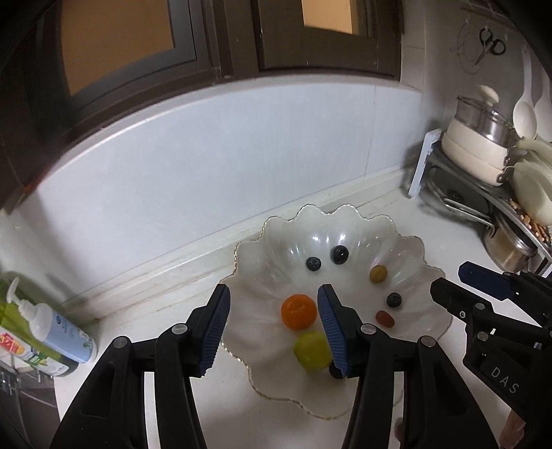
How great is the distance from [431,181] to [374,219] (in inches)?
9.50

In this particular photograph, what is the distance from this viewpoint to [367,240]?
11.94 inches

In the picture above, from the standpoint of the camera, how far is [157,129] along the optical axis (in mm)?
179

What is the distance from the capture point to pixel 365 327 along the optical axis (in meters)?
0.076

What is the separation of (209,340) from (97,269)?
28.4cm

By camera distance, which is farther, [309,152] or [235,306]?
[309,152]

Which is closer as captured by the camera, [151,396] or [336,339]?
[336,339]

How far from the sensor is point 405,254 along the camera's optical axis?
0.265 m

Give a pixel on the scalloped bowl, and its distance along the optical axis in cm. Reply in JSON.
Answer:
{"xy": [407, 252], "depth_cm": 26.3}

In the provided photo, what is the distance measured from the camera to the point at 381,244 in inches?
11.50

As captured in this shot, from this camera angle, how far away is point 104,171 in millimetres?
173

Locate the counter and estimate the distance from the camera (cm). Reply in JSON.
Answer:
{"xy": [431, 220], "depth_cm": 37.2}

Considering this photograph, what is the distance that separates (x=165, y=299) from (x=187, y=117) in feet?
0.886

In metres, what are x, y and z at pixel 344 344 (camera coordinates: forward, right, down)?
(0.071, 0.028, 0.043)

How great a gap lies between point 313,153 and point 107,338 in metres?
0.458

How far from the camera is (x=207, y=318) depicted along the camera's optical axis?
0.086 m

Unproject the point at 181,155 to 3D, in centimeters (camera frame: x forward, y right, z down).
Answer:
(21.3, -10.5, -8.9)

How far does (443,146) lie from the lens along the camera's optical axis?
31.1 cm
